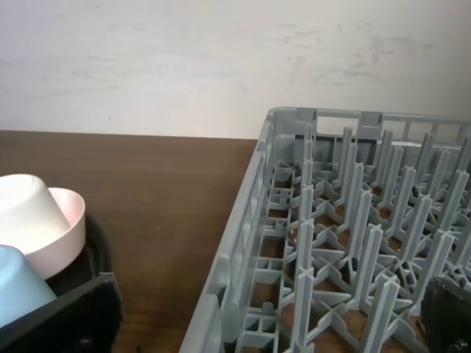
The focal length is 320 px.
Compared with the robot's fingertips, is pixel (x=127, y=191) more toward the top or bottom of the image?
top
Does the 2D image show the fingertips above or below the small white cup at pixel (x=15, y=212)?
below
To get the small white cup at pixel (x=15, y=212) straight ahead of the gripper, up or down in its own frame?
down
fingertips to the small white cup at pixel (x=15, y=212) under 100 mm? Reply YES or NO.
NO
